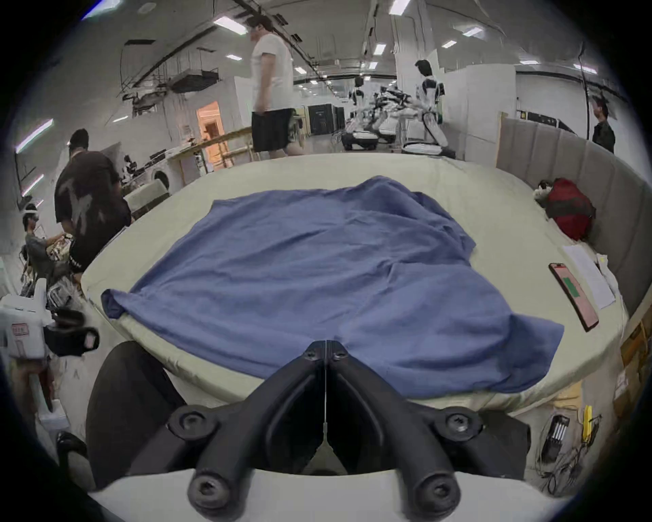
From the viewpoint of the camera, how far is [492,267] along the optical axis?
23.2 cm

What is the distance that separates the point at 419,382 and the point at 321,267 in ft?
0.607

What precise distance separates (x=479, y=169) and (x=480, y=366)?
1.021 m

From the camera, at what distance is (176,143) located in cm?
489.1

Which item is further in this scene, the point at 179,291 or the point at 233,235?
the point at 233,235

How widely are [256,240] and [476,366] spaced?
1.223 ft

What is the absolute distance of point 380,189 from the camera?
14.25 inches

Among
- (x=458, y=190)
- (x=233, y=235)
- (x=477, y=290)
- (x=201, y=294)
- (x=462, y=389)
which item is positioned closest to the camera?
(x=462, y=389)

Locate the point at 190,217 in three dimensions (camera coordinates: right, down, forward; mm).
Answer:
(-426, -137, 500)

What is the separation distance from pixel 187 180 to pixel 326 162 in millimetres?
2425

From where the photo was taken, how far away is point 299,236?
32.9 centimetres

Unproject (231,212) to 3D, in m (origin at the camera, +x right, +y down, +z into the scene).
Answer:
(-0.232, -0.119, 0.427)

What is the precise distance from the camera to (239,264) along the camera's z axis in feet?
0.947

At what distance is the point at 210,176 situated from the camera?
105.2cm

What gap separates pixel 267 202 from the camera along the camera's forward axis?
465 mm

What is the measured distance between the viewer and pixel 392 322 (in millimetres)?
185

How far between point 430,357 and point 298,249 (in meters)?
0.236

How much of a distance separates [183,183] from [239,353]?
286.3 cm

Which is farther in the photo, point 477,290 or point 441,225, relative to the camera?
point 441,225

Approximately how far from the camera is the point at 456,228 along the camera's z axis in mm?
289

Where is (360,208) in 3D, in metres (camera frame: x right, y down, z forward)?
(0.073, -0.110, 0.389)

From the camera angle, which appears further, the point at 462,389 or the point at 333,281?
the point at 333,281

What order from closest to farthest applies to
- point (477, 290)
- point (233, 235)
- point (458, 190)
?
point (477, 290) < point (233, 235) < point (458, 190)
